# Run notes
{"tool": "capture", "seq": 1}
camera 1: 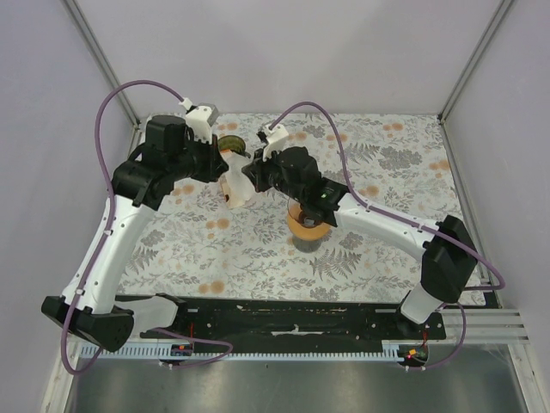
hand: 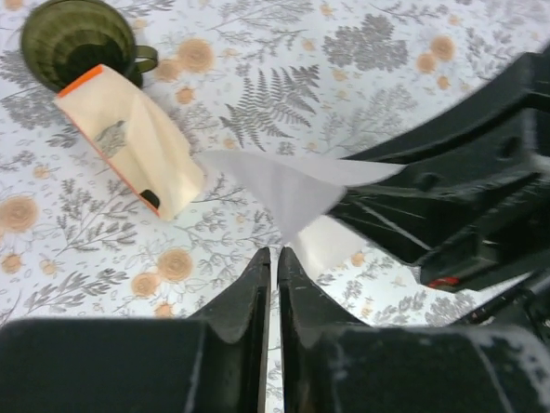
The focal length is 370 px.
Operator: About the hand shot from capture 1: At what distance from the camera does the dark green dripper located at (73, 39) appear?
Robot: about 0.394m
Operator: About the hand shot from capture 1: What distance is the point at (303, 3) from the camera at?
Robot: about 0.505m
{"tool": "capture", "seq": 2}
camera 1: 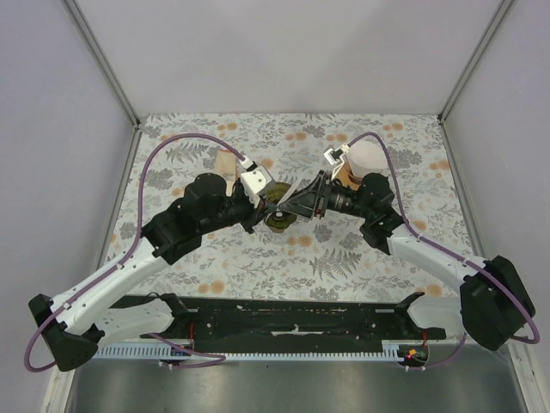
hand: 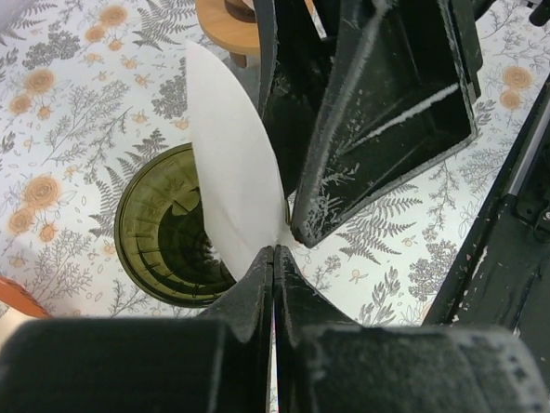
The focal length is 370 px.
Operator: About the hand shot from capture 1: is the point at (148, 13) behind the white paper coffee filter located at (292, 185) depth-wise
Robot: yes
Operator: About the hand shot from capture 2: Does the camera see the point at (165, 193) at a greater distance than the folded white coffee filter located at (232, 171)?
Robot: yes
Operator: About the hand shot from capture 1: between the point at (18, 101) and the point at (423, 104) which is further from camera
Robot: the point at (423, 104)
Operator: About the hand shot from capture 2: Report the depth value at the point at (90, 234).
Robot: about 0.436m
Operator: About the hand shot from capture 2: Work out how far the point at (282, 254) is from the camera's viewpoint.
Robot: about 0.133m
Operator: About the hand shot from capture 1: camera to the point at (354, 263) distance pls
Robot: about 0.480m
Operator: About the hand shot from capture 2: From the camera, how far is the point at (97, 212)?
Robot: about 0.445m
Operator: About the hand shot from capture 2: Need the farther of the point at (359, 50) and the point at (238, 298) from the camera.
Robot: the point at (359, 50)
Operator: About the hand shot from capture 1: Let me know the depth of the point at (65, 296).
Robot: about 0.407m
